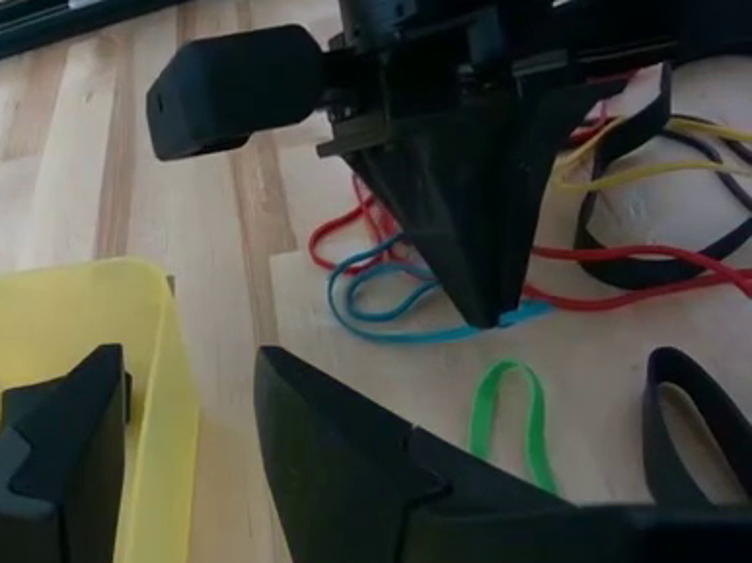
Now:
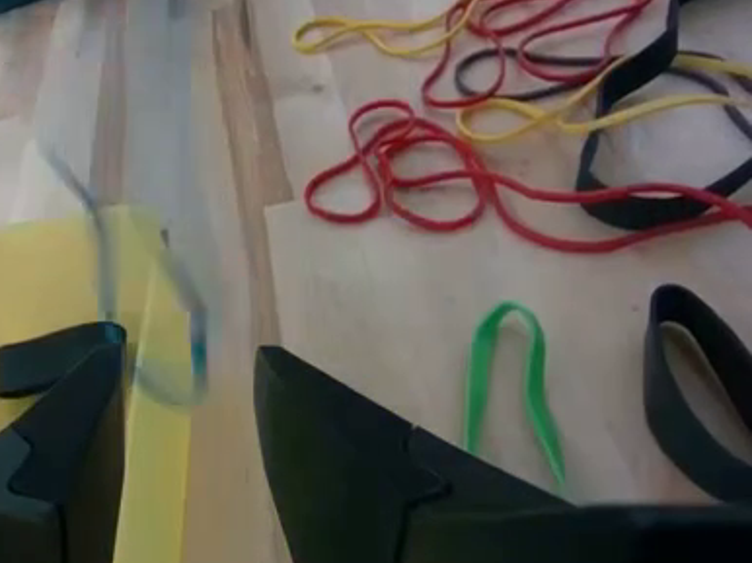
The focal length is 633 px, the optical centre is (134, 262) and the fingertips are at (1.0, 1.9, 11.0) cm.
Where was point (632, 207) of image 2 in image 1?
[629, 267]
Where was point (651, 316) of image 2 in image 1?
[649, 376]
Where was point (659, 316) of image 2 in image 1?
[657, 377]
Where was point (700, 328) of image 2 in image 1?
[697, 390]
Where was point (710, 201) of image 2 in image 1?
[704, 265]
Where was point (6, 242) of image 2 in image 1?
[16, 284]
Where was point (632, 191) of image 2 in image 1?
[629, 253]
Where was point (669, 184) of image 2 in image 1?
[664, 247]
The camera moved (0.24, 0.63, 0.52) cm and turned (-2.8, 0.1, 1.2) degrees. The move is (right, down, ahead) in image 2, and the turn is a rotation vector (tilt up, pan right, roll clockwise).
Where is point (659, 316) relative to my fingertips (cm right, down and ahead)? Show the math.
Match in image 1: (657, 377)
Lens distortion: small, but the parallax is too slight for a reliable depth
Estimated depth ≈ 18.3 cm
Right of the camera ≈ 15.4 cm
Down from the camera ≈ 1.6 cm
From the fingertips = (right, down, depth) − fingertips = (15.4, 1.6, 18.3) − (1.0, 1.9, 11.0) = (14.4, -0.3, 7.3) cm
Is that point where the fingertips would close? no
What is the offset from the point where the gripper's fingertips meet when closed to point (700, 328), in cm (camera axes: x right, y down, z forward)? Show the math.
Match in image 1: (697, 390)
Lens distortion: small, but the parallax is too slight for a reliable depth
Estimated depth ≈ 17.8 cm
Right of the camera ≈ 16.2 cm
Down from the camera ≈ 1.9 cm
From the fingertips = (right, down, depth) − fingertips = (16.2, 1.9, 17.8) − (1.0, 1.9, 11.0) = (15.2, 0.0, 6.8) cm
Is that point where the fingertips would close? no
